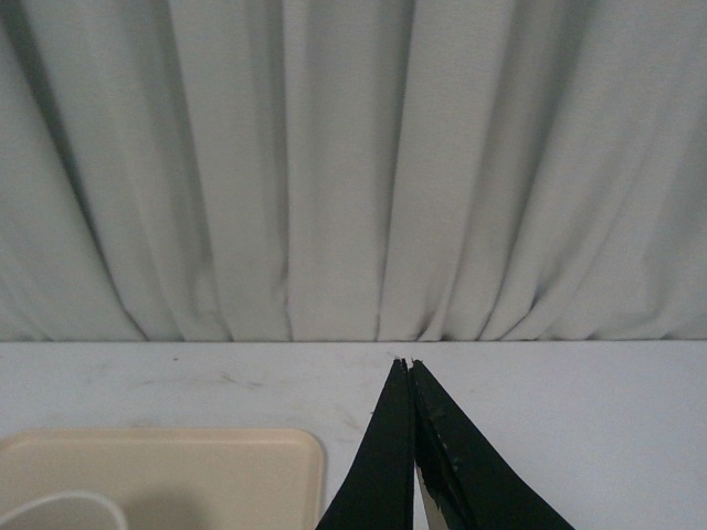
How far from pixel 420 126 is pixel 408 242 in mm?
112

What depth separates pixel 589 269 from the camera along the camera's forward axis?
44.5 cm

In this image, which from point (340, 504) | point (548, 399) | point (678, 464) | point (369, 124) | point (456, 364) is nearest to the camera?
point (340, 504)

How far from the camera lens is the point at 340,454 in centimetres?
40.1

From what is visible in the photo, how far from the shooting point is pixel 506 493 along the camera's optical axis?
6.2 cm

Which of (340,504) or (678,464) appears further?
(678,464)

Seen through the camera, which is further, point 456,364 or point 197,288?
point 456,364

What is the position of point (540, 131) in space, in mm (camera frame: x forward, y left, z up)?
(379, -162, 120)

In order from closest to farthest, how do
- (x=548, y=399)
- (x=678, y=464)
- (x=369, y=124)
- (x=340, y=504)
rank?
1. (x=340, y=504)
2. (x=369, y=124)
3. (x=678, y=464)
4. (x=548, y=399)

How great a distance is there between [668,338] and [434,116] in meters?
0.43

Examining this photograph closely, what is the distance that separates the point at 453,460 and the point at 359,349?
46.2cm

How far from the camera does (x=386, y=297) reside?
1.546 ft

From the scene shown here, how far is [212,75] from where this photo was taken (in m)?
0.33

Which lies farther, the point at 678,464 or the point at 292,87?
the point at 678,464

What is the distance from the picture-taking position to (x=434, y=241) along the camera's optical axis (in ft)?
1.36

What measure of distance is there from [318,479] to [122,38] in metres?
0.37

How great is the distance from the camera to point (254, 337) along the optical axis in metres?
0.52

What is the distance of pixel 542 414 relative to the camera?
1.449 feet

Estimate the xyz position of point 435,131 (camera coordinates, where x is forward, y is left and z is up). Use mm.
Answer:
(350, -65, 110)

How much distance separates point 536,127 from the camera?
0.38 metres

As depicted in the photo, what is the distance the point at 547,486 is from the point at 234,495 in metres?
0.27

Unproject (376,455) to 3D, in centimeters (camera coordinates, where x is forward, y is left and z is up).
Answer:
(6.9, -0.3, -2.9)

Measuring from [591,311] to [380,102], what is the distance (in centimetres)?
33.5
